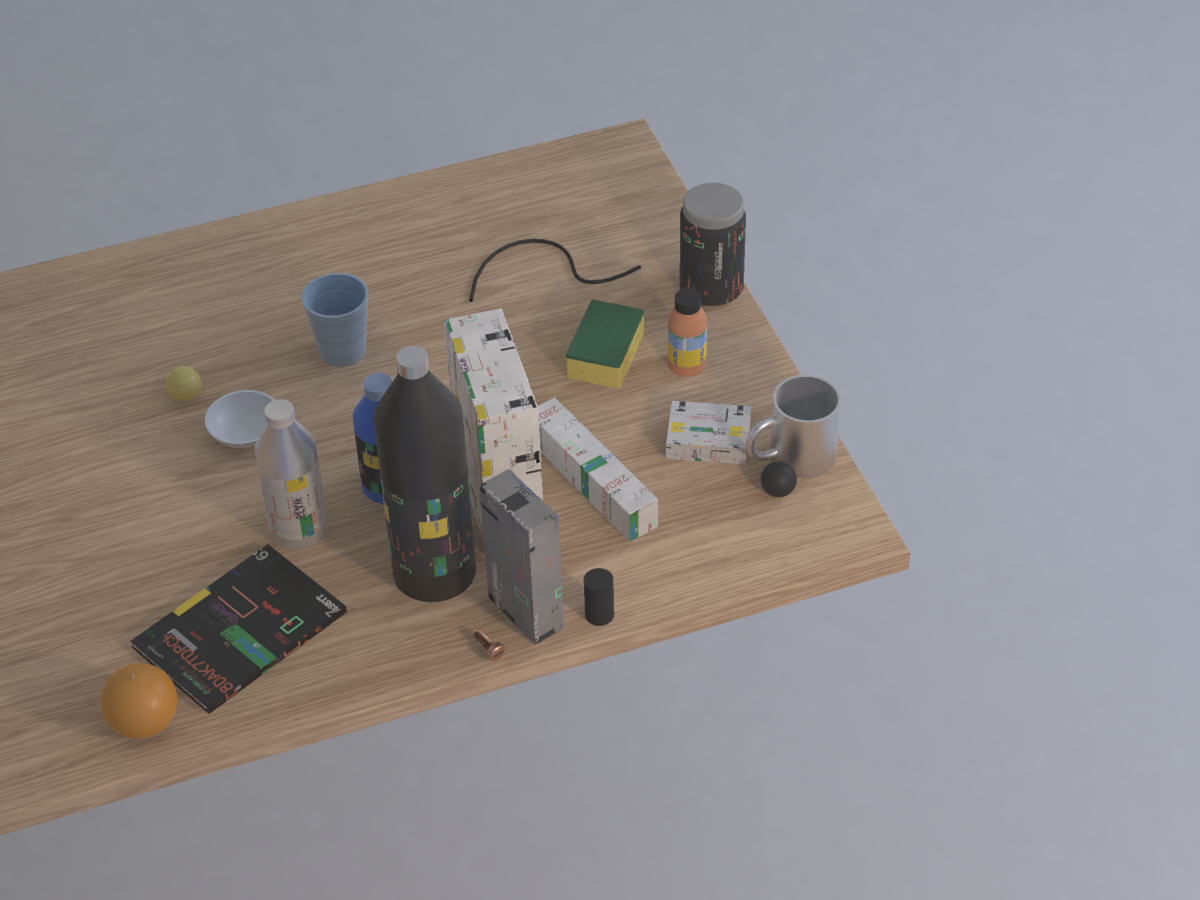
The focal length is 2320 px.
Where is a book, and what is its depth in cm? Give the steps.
Position in the image: (238, 628)
Edges: (169, 677), (307, 575)
Apparent size = √((307 - 169)² + (677 - 575)²) = 172 px
True size ≈ 18.2 cm
Distance = focal length × true size / apparent size = 2320 × 18.2 / 172 = 245.5 cm
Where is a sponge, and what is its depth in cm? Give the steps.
Position in the image: (605, 343)
Edges: (577, 331), (633, 355)
Apparent size = √((633 - 577)² + (355 - 331)²) = 61 px
True size ≈ 7.2 cm
Distance = focal length × true size / apparent size = 2320 × 7.2 / 61 = 273.8 cm
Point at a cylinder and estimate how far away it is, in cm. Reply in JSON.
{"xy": [599, 596], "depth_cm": 235.8}
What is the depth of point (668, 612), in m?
2.402
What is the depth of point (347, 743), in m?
3.199
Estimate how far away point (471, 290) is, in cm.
275.0
